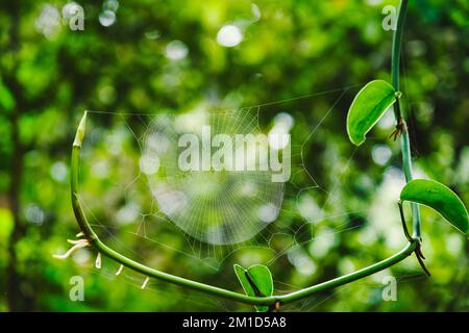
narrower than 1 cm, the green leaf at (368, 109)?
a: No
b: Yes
a
